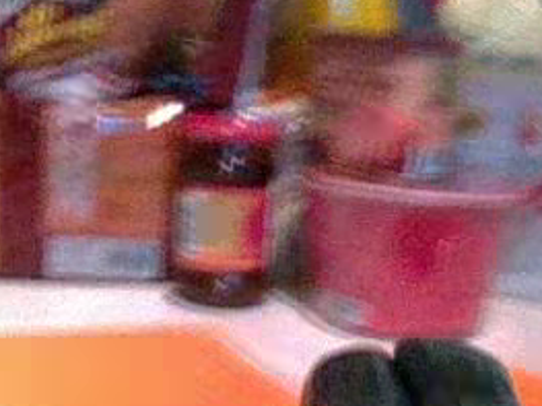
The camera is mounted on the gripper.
How far off is the surface at (95, 244) from whoever took this picture?
A: 71.1 cm B: 108.6 cm C: 46.6 cm
C
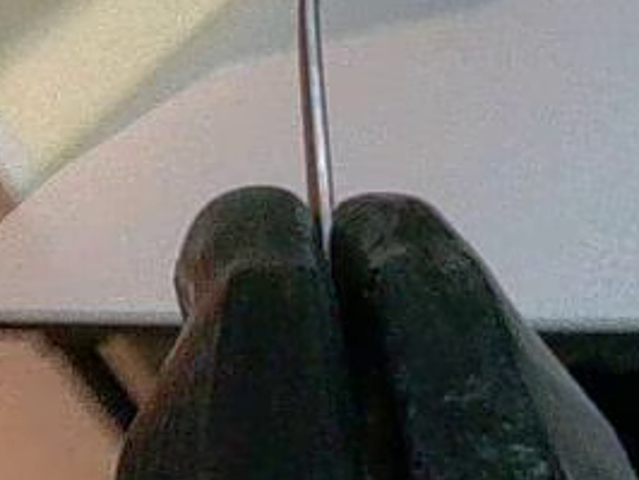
How far off is the surface at (575, 224) from whoever took this picture?
A: 58.5 cm B: 33.1 cm
B
